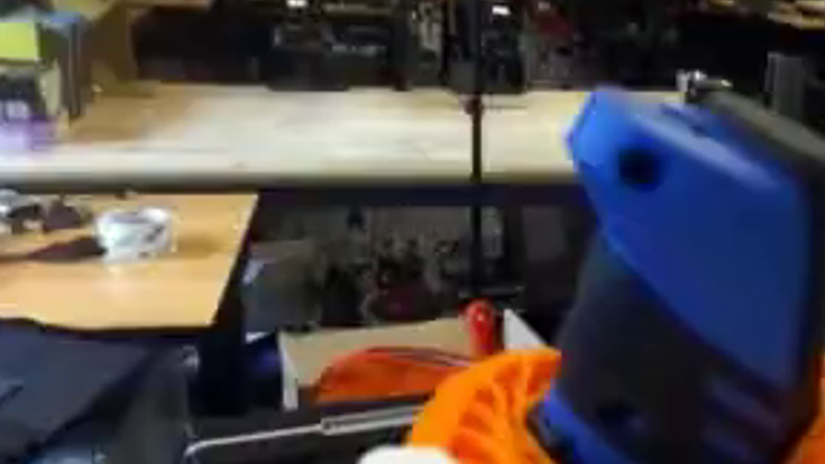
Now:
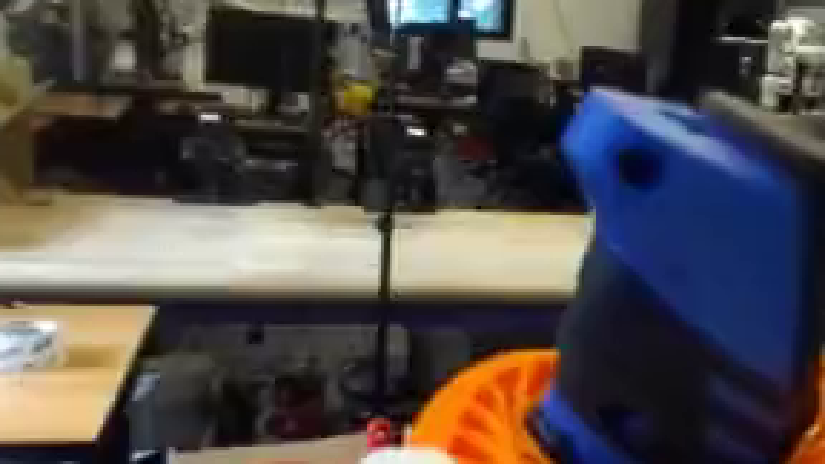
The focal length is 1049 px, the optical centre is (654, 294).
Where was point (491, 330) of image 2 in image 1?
[583, 211]
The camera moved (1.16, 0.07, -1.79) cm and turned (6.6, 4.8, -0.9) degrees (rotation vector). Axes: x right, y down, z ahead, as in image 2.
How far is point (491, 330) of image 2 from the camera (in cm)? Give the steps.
In image 1: (583, 211)
Lens distortion: small
With the camera's turn undone = (583, 211) rotated by (-6.6, -4.8, 0.9) degrees = (495, 330)
Parallax in x = 495 − 491 = 4 px, too small to triangulate
Depth ≈ 222.3 cm
